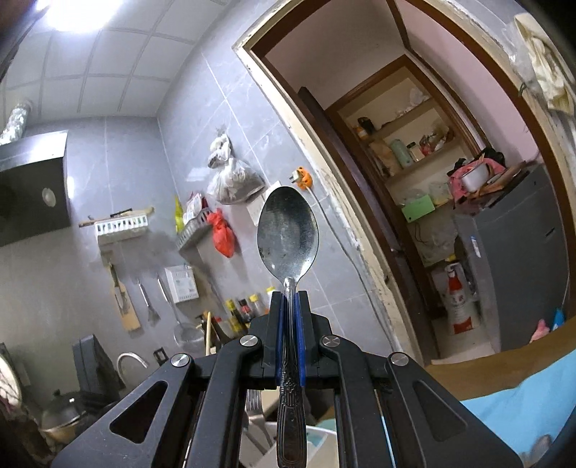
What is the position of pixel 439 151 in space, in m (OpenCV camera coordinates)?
(1.189, -0.694, 1.311)

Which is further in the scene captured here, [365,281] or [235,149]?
[235,149]

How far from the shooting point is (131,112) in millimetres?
998

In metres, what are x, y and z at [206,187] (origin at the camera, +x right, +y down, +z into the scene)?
(-0.356, -0.240, 0.930)

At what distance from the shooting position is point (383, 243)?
64.5cm

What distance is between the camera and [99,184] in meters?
0.777

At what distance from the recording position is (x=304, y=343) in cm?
8.0

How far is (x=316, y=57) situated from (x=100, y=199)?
1848 mm

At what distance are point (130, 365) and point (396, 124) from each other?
2276 mm

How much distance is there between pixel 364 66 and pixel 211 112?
1.503m

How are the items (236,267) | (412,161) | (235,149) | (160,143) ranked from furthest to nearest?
(412,161)
(160,143)
(236,267)
(235,149)

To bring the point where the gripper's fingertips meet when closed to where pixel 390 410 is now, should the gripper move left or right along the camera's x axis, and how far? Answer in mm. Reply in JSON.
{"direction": "right", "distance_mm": 32}

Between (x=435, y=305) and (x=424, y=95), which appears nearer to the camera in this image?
(x=424, y=95)

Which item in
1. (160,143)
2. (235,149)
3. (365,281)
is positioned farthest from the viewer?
(160,143)

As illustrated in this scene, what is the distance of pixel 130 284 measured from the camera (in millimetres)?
759

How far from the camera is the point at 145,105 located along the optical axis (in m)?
1.023

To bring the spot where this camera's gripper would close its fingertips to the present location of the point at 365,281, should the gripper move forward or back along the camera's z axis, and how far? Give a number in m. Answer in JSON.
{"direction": "forward", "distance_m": 0.468}

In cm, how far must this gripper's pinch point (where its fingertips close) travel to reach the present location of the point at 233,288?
87.0

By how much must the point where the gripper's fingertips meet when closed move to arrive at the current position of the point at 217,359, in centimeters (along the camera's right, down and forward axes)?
(-2.5, 0.5, -6.2)

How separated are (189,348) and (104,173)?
3.152 ft

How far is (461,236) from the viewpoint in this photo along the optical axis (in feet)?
3.019

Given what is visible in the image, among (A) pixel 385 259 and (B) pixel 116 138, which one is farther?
(B) pixel 116 138

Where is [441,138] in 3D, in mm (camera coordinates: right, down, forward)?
(1225, -802, 1289)

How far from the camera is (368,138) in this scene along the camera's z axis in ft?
5.304

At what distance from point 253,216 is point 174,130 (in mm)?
805

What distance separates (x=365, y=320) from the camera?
611 mm

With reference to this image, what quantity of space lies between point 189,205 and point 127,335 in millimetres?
622
